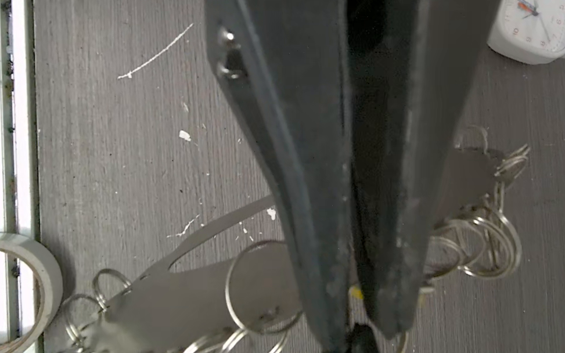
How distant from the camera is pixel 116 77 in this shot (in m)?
0.369

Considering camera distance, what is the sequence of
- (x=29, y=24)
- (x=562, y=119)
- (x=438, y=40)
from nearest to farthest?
(x=438, y=40) → (x=29, y=24) → (x=562, y=119)

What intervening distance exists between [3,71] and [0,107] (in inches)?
1.13

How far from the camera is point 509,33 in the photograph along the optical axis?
0.366 metres

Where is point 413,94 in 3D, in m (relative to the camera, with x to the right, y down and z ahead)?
(0.026, -0.015, 0.073)

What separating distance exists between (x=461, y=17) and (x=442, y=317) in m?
0.413

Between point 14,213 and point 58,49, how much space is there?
0.134 m

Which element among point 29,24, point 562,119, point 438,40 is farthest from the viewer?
point 562,119

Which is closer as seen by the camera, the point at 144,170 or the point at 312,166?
the point at 312,166

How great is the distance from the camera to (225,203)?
38.7 centimetres

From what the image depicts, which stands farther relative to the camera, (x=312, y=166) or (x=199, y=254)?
(x=199, y=254)

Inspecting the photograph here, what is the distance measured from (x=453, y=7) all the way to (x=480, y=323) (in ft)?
1.450

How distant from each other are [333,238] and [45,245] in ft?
1.194

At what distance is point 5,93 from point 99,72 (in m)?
0.072

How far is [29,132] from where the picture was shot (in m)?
0.368

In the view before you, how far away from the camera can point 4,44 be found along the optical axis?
0.364 metres

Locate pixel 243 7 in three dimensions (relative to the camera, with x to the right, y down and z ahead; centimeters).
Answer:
(-0.6, -2.6, 6.4)

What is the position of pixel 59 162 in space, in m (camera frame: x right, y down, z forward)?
(-0.185, -0.015, 0.371)

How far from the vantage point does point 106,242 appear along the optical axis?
380 mm

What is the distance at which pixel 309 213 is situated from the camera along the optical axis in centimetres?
7.5

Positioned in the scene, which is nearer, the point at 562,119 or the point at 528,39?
the point at 528,39

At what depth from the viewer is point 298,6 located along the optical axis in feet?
0.212

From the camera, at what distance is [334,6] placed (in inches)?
2.58
